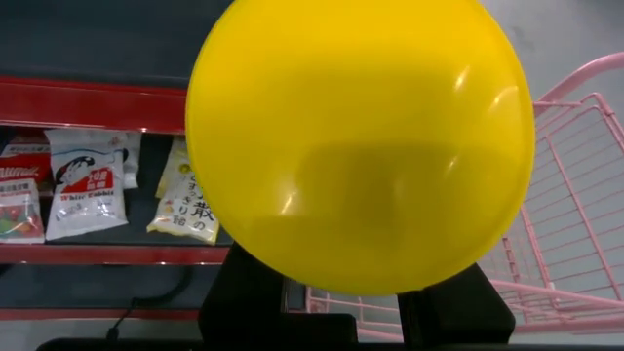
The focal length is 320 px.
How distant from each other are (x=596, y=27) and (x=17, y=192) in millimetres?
3556

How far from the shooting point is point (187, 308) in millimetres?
941

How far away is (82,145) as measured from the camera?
0.64 meters

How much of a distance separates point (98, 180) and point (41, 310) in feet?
1.95

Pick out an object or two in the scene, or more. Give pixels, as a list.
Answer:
- pink cart [575,195]

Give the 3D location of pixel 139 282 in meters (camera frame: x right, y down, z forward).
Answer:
(-0.516, 0.320, 0.953)

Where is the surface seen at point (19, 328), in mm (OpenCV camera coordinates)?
(-838, 437, 912)

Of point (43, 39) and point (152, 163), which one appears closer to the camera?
point (43, 39)

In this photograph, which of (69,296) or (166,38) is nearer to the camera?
(166,38)

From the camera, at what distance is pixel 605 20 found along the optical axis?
2.54m

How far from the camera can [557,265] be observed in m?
1.27

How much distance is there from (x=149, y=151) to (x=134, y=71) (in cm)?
50.5

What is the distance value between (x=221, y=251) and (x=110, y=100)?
434mm

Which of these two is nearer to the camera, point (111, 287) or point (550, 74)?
point (111, 287)

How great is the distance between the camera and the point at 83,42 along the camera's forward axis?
26.6 centimetres

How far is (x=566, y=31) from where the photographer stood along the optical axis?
7.856 ft

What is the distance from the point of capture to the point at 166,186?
650 millimetres

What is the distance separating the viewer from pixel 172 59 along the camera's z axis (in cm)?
26.6
